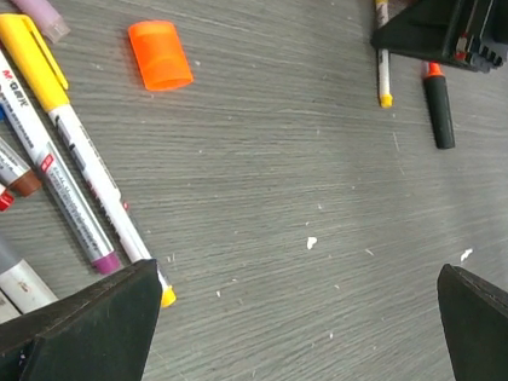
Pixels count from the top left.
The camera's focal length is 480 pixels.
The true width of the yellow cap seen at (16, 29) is 0.014 m.
